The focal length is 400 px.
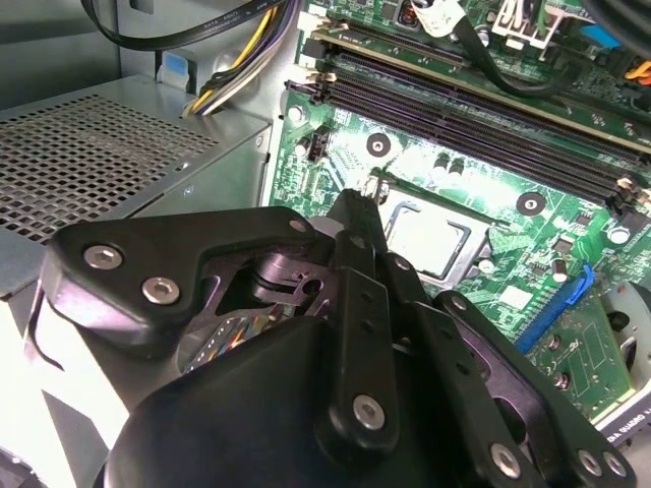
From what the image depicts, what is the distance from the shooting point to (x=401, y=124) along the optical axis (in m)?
0.180

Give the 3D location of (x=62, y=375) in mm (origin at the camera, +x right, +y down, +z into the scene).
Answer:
(-50, 26, 76)

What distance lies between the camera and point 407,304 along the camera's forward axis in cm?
10.4

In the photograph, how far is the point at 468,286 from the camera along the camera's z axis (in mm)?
219

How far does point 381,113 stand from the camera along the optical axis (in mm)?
181

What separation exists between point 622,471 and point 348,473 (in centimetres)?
5.8

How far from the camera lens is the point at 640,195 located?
15.3cm

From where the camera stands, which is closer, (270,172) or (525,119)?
(525,119)

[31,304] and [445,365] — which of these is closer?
[445,365]

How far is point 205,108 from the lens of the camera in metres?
0.200

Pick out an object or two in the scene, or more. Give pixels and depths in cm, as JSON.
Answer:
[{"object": "pale square", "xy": [424, 237], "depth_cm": 20.5}, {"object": "grey power supply box", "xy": [113, 153], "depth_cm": 16.0}]

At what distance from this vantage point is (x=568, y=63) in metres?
0.131

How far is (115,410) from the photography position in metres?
0.064

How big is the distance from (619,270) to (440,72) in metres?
0.130

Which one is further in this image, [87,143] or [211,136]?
[211,136]

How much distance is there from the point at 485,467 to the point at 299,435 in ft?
0.095

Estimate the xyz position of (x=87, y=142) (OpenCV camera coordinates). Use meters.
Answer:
(-0.096, -0.040, 0.162)

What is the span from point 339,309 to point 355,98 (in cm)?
12.3
